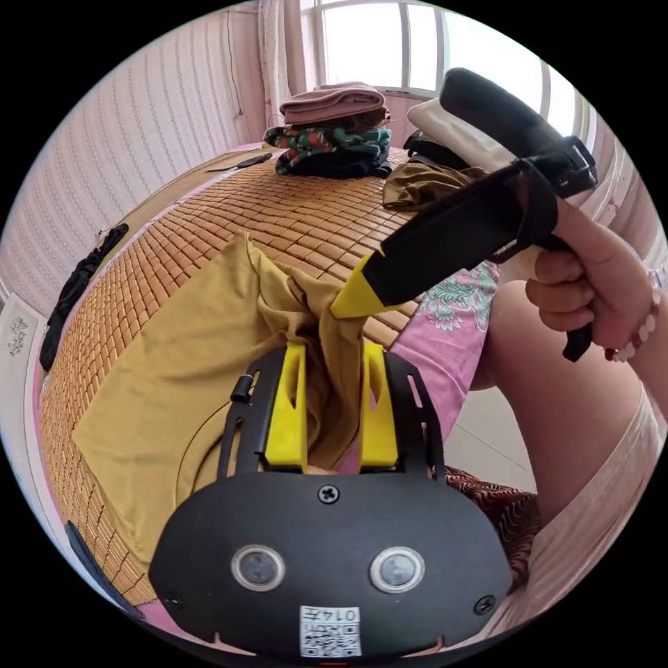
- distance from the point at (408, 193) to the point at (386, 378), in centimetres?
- 42.4 centimetres
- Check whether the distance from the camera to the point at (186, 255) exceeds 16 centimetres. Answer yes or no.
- yes
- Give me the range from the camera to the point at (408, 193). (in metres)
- 0.329 metres.
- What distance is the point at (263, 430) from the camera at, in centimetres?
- It's 6.8 centimetres away.
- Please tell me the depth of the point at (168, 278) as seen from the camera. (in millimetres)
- Maybe 247 millimetres.
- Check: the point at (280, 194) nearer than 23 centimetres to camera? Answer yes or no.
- no
